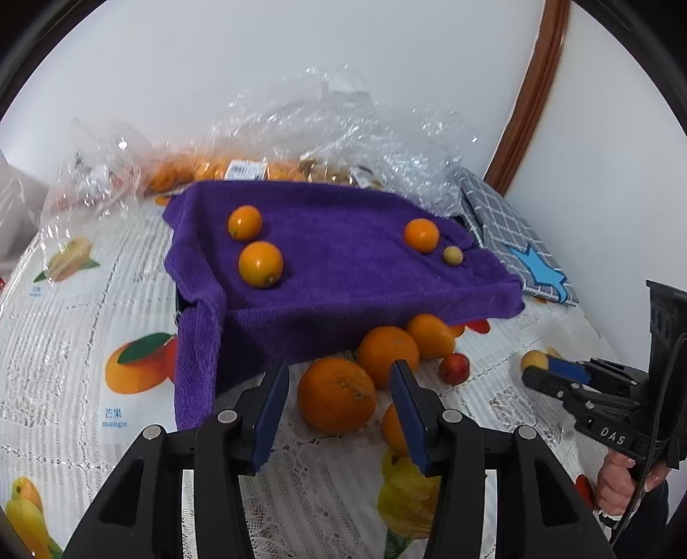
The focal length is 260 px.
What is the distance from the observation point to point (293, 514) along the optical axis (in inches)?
3.64

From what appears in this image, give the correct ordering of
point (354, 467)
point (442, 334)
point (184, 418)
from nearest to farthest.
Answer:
point (184, 418)
point (354, 467)
point (442, 334)

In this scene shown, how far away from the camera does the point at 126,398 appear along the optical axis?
104 mm

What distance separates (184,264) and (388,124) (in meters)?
0.36

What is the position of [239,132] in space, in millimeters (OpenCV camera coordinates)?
(-152, -250, 322)

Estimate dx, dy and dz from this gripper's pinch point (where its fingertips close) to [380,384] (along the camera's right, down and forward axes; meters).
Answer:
(0.025, 0.017, 0.022)

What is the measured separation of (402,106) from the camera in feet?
1.37

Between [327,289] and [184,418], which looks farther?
[327,289]

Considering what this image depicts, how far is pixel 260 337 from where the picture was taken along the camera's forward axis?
5.34 inches

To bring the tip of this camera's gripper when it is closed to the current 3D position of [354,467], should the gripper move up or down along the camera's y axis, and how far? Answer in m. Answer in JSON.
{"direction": "down", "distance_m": 0.054}

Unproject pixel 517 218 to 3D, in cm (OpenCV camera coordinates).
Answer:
(39.5, -17.7, 47.3)

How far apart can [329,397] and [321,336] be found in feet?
0.15

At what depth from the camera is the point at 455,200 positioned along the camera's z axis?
36.2 centimetres

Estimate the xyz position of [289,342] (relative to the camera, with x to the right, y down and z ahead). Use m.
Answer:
(-0.029, 0.025, 0.148)

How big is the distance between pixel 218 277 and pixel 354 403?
0.14 meters

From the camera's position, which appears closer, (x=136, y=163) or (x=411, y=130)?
(x=136, y=163)

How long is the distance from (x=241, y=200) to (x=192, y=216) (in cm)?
8.4

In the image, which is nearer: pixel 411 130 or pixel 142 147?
pixel 142 147

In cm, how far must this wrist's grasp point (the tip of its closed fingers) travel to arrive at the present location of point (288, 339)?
3.5

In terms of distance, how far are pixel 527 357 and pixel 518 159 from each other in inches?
25.50

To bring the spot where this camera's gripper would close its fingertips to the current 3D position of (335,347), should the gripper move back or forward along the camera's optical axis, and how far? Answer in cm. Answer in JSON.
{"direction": "forward", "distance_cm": 3.7}

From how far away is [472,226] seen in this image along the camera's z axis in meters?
0.39

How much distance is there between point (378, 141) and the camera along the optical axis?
14.32 inches

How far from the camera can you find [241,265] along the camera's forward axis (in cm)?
18.1

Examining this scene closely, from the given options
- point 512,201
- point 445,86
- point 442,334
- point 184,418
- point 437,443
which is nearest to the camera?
point 437,443

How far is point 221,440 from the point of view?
2.50 inches

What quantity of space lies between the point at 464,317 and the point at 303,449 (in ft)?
0.59
